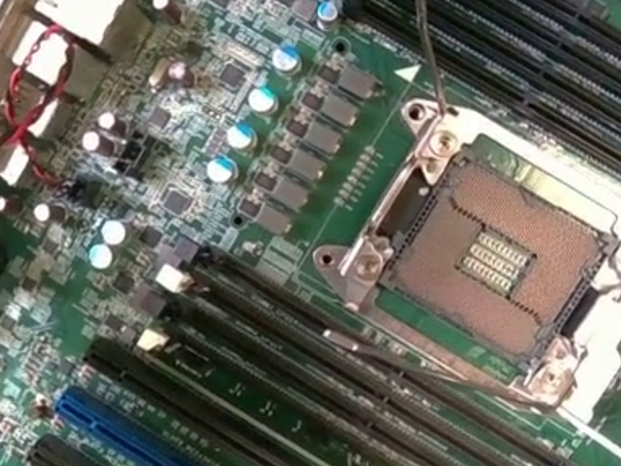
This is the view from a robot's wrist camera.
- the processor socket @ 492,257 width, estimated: 59 millimeters
